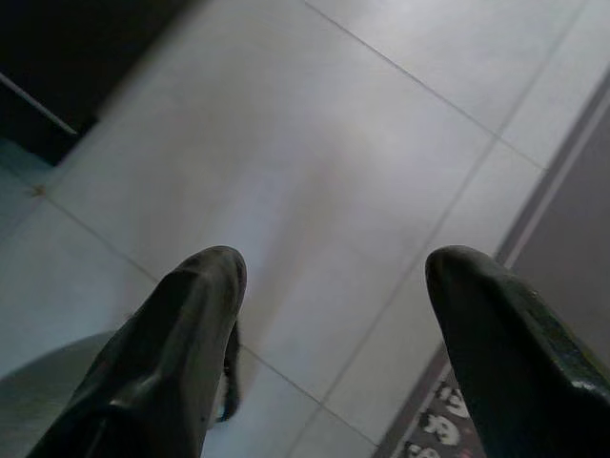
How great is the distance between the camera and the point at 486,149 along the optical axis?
0.72m

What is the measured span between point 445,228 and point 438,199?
0.05m

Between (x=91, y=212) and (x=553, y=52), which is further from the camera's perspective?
(x=553, y=52)

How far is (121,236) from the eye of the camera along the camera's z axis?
25.44 inches

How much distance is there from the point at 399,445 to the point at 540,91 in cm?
71.0

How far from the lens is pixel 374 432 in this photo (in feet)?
2.07

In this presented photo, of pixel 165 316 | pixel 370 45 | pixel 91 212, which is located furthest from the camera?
pixel 370 45

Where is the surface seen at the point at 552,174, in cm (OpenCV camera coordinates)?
(47.2, -10.1, 72.6)

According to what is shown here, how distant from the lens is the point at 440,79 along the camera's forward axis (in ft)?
2.43

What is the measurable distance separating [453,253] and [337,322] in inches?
22.80

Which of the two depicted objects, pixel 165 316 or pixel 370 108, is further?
pixel 370 108

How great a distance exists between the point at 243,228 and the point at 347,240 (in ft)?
0.59

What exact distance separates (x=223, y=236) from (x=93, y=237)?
0.705 feet

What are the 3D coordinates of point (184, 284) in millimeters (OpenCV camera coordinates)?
(-23, 11, 73)

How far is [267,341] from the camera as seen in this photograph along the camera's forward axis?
63.5 cm

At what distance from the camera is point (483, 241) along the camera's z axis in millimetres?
695

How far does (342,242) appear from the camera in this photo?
671 mm

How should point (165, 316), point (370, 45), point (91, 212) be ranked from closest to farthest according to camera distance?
point (165, 316) → point (91, 212) → point (370, 45)

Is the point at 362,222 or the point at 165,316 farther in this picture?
the point at 362,222

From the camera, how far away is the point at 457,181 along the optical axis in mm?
709

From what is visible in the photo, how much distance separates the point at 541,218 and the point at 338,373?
46.8 centimetres

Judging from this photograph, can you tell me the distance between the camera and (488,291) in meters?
0.07

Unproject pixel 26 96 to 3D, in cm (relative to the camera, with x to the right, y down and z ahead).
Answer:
(-37.0, -17.4, 51.1)
